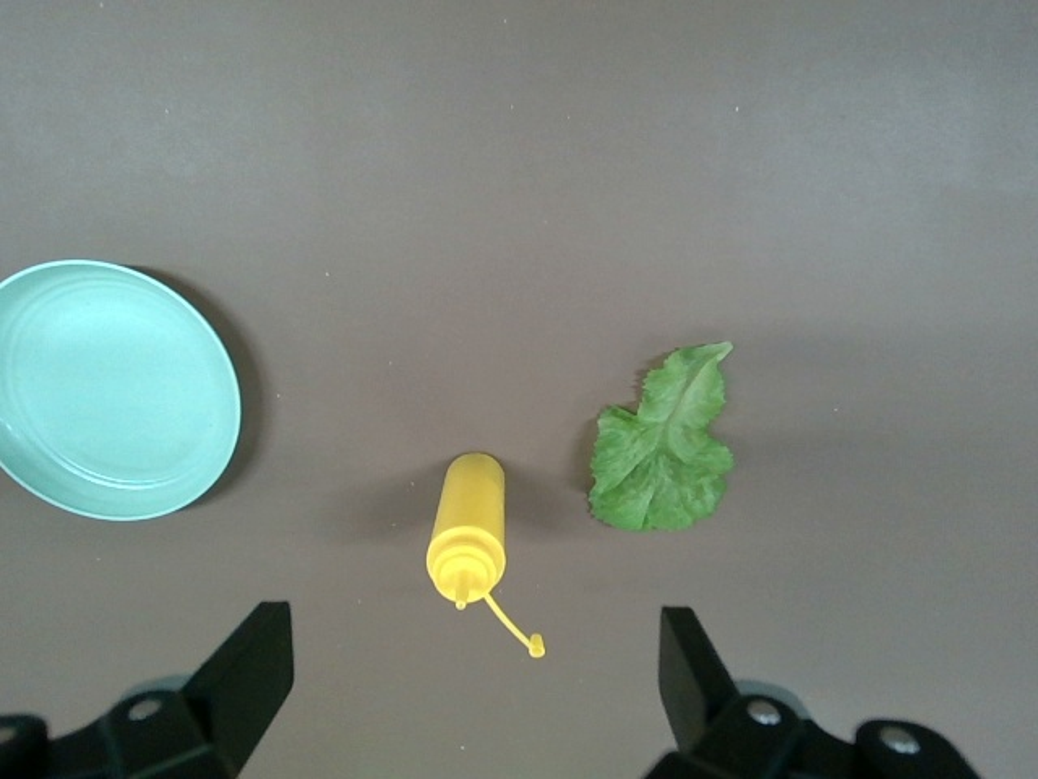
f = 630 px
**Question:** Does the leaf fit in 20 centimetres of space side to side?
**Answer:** Yes

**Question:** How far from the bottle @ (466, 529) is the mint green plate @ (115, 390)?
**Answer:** ~30.6 centimetres

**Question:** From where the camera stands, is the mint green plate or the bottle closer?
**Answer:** The bottle

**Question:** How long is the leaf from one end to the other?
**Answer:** ~14.1 centimetres

